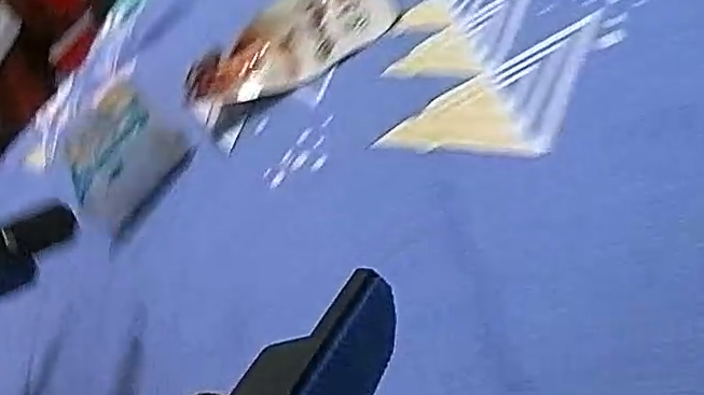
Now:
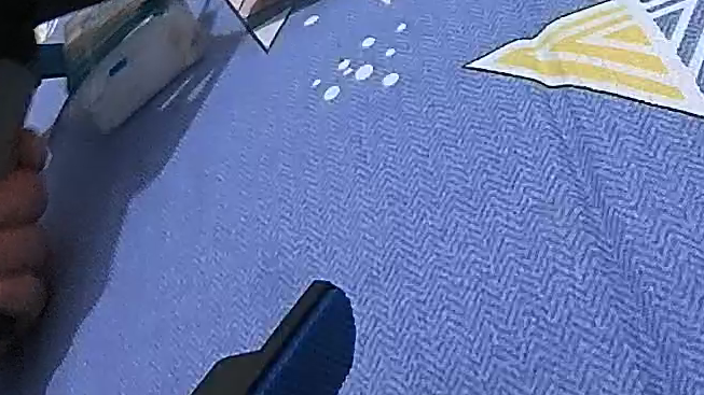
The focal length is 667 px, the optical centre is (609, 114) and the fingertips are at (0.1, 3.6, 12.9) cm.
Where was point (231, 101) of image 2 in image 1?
[204, 196]
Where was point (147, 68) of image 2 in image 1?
[138, 173]
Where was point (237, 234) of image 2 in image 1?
[211, 302]
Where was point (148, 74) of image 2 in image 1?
[140, 179]
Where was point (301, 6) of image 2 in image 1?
[253, 116]
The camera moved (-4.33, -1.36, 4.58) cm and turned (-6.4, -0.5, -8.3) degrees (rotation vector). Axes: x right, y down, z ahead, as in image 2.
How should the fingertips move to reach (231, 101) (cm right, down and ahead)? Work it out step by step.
Same point in image 1: (204, 196)
Lens distortion: too large to triangulate
Depth by eye ≈ 22.1 cm
Right of the camera ≈ -14.2 cm
Down from the camera ≈ -0.5 cm
Offset = (right, down, depth) - fingertips = (-14.2, -0.5, 22.1) - (0.1, 3.6, 12.9) = (-14.3, -4.1, 9.2) cm
Between the fingers? no
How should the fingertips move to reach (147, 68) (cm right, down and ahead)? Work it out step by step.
Same point in image 1: (138, 173)
Lens distortion: too large to triangulate
Depth by eye ≈ 22.8 cm
Right of the camera ≈ -19.2 cm
Down from the camera ≈ -1.9 cm
Offset = (right, down, depth) - fingertips = (-19.2, -1.9, 22.8) - (0.1, 3.6, 12.9) = (-19.3, -5.5, 9.9) cm
Between the fingers? no
